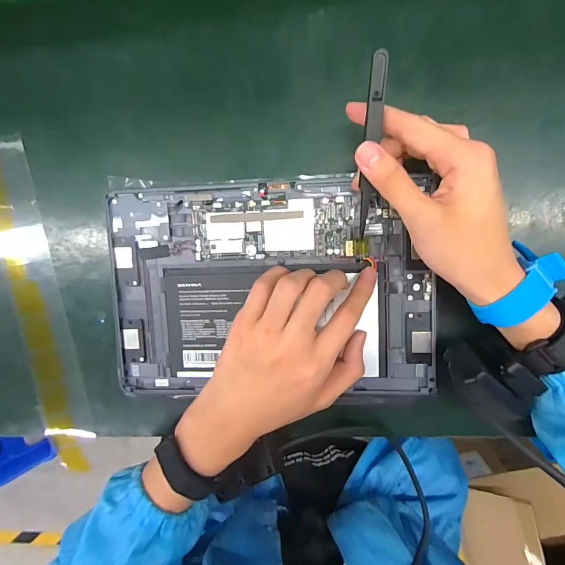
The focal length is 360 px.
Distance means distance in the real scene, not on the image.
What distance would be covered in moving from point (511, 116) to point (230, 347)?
0.28m

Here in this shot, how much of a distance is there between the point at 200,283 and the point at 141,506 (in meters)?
0.18

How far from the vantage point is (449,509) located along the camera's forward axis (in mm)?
407

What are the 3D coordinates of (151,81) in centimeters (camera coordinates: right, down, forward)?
(-10.9, -16.8, 30.8)

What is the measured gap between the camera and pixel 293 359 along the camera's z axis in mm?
236

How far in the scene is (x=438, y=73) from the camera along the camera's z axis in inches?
10.84

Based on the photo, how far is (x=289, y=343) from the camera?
233mm

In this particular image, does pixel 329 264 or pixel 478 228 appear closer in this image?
pixel 478 228

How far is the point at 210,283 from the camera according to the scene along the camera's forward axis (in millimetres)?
296

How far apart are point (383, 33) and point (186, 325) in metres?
0.28

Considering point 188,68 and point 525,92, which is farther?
point 188,68

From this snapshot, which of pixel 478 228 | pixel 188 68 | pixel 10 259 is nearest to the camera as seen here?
pixel 478 228

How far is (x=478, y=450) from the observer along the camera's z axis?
30.02 inches

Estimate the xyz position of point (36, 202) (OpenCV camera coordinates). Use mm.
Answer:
(-221, -72, 338)

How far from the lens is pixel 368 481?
1.395 ft

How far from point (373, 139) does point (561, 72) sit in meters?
0.17

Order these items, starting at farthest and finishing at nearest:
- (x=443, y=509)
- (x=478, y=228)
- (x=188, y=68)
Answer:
(x=443, y=509) > (x=188, y=68) > (x=478, y=228)

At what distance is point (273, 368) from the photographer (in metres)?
0.24

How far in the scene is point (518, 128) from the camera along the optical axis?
0.27 meters

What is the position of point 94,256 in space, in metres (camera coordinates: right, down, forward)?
(-0.168, -0.024, 0.334)

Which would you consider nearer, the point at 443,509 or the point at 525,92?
the point at 525,92

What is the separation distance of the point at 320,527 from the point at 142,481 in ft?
0.59

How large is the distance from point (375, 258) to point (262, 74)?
0.18m
